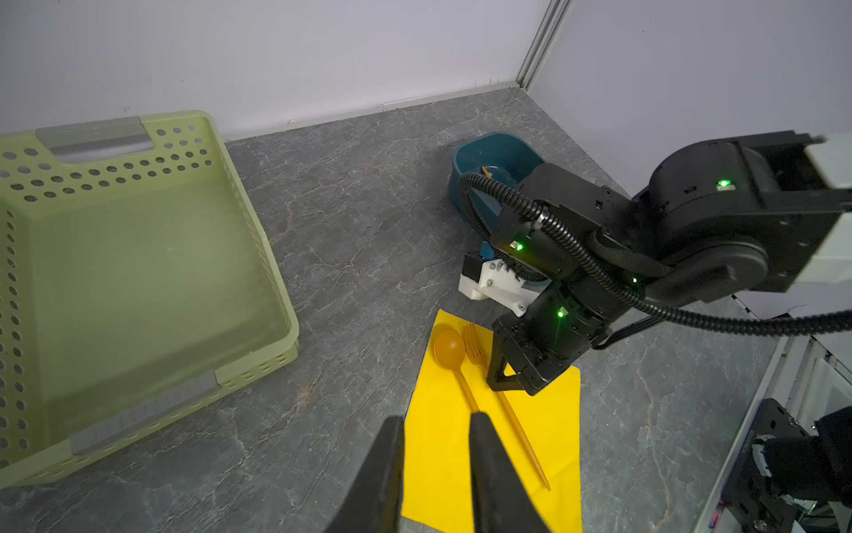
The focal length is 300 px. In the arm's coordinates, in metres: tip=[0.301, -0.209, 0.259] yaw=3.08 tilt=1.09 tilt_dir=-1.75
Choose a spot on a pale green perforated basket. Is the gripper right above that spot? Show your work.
Pale green perforated basket: pixel (149, 317)
Spot straight below the gripper: (370, 470)
Error right in the picture ≈ -0.235 m
Error up in the picture ≈ 0.122 m
Picture right, in the arm's axes = (cos(yaw), sin(yaw)) = (cos(3.08), sin(3.08)) = (-0.998, 0.062)
Picture up, in the arm's axes = (-sin(yaw), cos(yaw)) = (-0.062, -0.998)
Move = error right × picture right + error up × picture up = -0.235 × (-0.998, 0.062) + 0.122 × (-0.062, -0.998) = (0.227, -0.136) m
New position = tip + move = (0.301, -0.209) + (0.227, -0.136) = (0.528, -0.345) m
Distance to move = √(0.227² + (-0.136)²) = 0.265 m
Lined up (within 0.02 m)? 0.265 ≥ 0.02, so no
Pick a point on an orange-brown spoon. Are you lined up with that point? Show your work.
Orange-brown spoon: pixel (447, 341)
Spot straight below the gripper: (370, 470)
Error right in the picture ≈ 0.076 m
Error up in the picture ≈ 0.119 m
Picture right, in the arm's axes = (cos(yaw), sin(yaw)) = (cos(3.08), sin(3.08)) = (-0.998, 0.062)
Picture up, in the arm's axes = (-sin(yaw), cos(yaw)) = (-0.062, -0.998)
Move = error right × picture right + error up × picture up = 0.076 × (-0.998, 0.062) + 0.119 × (-0.062, -0.998) = (-0.083, -0.114) m
New position = tip + move = (0.301, -0.209) + (-0.083, -0.114) = (0.218, -0.323) m
Distance to move = √((-0.083)² + (-0.114)²) = 0.141 m
Lined up (within 0.02 m)? 0.141 ≥ 0.02, so no
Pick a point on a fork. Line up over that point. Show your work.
Fork: pixel (475, 350)
Spot straight below the gripper: (370, 470)
Error right in the picture ≈ 0.116 m
Error up in the picture ≈ 0.118 m
Picture right, in the arm's axes = (cos(yaw), sin(yaw)) = (cos(3.08), sin(3.08)) = (-0.998, 0.062)
Picture up, in the arm's axes = (-sin(yaw), cos(yaw)) = (-0.062, -0.998)
Move = error right × picture right + error up × picture up = 0.116 × (-0.998, 0.062) + 0.118 × (-0.062, -0.998) = (-0.123, -0.111) m
New position = tip + move = (0.301, -0.209) + (-0.123, -0.111) = (0.178, -0.320) m
Distance to move = √((-0.123)² + (-0.111)²) = 0.166 m
Lined up before the move (within 0.02 m)? 0.166 ≥ 0.02, so no
